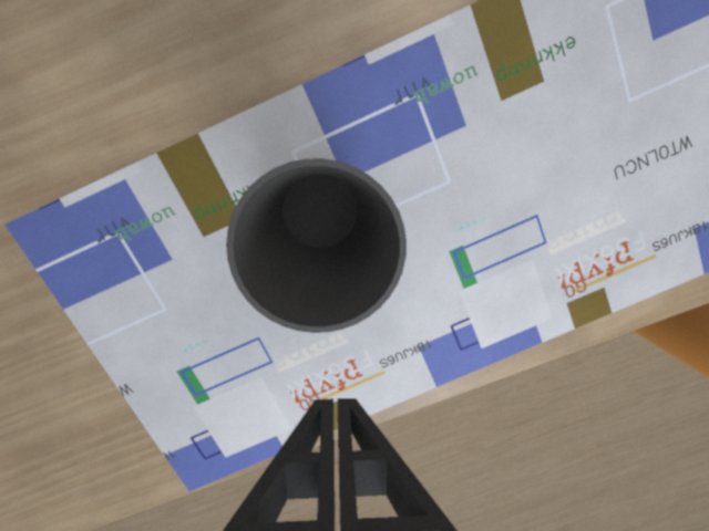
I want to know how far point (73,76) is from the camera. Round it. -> 0.28 meters
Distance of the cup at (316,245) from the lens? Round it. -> 0.31 meters
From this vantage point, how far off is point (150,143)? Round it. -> 0.29 meters
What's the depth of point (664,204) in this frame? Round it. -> 0.32 meters
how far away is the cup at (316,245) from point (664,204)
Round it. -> 0.25 meters
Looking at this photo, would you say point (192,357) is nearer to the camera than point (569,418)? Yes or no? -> yes
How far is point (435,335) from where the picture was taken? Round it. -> 0.34 meters
